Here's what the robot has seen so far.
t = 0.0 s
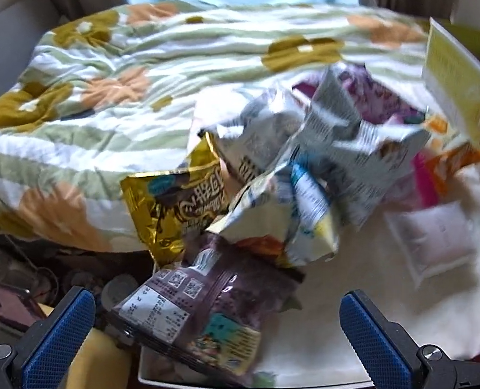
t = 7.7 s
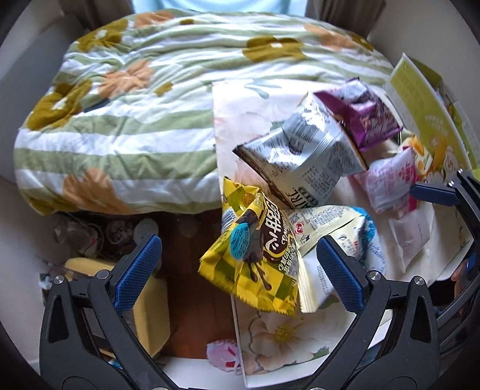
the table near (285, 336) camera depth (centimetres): 15.6
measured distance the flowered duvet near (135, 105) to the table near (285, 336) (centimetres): 67.5
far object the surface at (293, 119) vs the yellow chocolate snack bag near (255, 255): surface at (293, 119)
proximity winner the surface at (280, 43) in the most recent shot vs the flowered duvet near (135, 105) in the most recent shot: flowered duvet near (135, 105) in the most recent shot
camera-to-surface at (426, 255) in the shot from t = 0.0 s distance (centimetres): 22.7
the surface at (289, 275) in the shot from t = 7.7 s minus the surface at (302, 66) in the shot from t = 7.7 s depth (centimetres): -42.5
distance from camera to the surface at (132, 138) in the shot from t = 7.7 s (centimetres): 45.8
